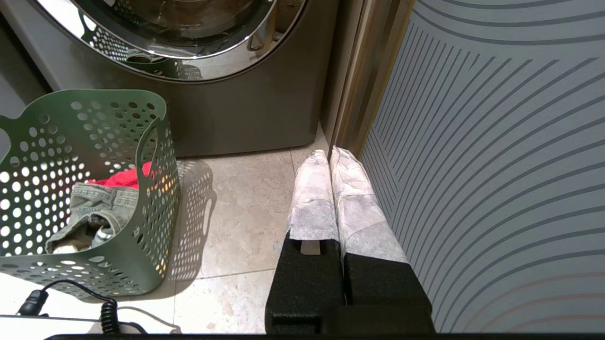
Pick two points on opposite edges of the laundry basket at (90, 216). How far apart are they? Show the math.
Actual span ≈ 40.8 cm
Edge pixels: (90, 90), (90, 287)
Span in pixels = 287 − 90 = 197 px
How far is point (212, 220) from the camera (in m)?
0.824
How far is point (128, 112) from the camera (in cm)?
70.4
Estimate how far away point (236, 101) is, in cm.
80.3
